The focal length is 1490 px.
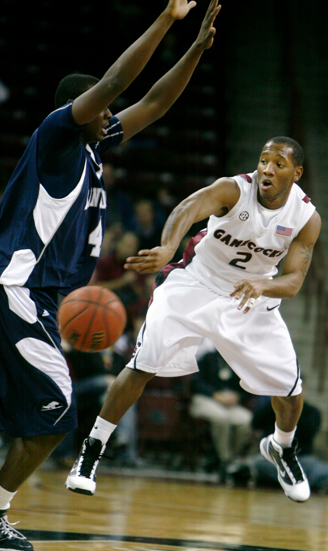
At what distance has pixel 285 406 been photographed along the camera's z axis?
858 cm

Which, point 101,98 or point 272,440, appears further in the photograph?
point 272,440

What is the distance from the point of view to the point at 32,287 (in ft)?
21.4

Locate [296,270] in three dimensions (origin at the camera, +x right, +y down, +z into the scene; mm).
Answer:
(690, -28, 7764)

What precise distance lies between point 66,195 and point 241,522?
177 inches

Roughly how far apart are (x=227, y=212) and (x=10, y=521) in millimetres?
2327

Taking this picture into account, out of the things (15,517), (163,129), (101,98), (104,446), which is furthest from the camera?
(163,129)

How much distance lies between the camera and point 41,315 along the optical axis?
6.51m

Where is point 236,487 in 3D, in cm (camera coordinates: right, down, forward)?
(73, 212, 1489)

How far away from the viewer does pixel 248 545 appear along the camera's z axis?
8354 mm

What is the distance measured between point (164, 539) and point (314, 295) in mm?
10147

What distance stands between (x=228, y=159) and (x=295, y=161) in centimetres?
1533

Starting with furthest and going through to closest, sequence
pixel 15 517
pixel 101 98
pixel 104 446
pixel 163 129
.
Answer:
pixel 163 129, pixel 15 517, pixel 104 446, pixel 101 98

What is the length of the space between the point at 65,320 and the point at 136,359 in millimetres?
545

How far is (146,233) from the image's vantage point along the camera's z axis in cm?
1869

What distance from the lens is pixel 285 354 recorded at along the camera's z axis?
8359 millimetres

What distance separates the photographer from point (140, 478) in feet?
50.6

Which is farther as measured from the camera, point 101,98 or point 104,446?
point 104,446

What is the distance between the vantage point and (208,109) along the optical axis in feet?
78.8

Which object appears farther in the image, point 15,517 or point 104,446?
point 15,517

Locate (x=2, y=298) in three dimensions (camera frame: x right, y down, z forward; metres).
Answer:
(-0.70, 0.10, 6.45)

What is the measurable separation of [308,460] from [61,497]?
322 centimetres

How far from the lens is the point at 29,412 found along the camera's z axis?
6.43 meters
